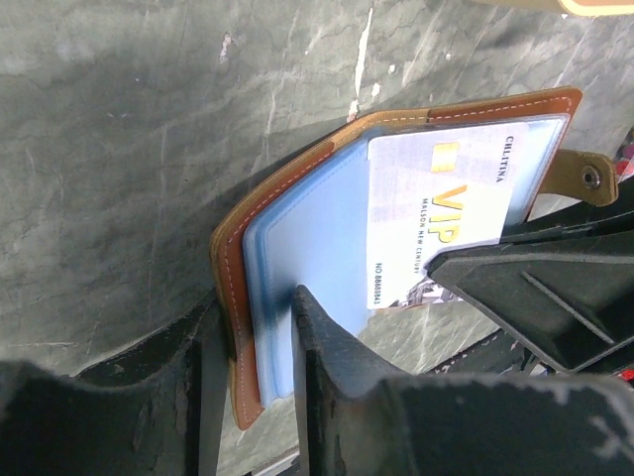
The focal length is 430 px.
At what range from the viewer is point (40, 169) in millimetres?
94

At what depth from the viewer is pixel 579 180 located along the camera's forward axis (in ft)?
0.610

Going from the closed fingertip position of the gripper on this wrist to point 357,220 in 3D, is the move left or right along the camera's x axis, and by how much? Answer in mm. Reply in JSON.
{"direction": "right", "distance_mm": 34}

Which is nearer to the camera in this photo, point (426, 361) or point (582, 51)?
point (582, 51)

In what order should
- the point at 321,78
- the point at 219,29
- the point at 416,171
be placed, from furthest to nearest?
the point at 416,171
the point at 321,78
the point at 219,29

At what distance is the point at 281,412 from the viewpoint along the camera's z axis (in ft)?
0.703

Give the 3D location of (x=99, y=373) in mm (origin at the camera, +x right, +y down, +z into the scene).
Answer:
(-38, 24, 71)

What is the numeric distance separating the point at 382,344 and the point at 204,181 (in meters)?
0.160

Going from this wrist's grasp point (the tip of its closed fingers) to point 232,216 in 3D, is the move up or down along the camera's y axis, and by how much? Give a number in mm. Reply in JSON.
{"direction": "up", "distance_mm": 25}

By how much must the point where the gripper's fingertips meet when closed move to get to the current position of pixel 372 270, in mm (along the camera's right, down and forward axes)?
(42, -5, 31)

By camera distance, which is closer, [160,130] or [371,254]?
[160,130]

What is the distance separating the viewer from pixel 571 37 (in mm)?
210

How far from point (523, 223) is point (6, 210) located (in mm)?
183

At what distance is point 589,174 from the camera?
182 millimetres

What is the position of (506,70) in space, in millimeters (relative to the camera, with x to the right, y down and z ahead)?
(81, -72, 191)

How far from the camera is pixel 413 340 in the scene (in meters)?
0.267

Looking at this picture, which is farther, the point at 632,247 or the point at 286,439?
the point at 286,439

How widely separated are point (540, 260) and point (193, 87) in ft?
0.478

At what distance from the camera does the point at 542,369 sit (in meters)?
0.441

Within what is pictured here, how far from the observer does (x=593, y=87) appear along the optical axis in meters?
0.250

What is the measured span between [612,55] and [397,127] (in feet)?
0.558

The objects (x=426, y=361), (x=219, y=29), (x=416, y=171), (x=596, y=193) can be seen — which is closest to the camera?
(x=219, y=29)

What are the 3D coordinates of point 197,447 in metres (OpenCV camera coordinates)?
(-0.025, 0.043, 0.086)

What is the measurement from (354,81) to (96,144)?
0.083m

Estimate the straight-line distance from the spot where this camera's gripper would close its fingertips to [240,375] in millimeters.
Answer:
33

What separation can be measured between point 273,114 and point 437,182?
67mm

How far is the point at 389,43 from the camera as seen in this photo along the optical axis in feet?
0.469
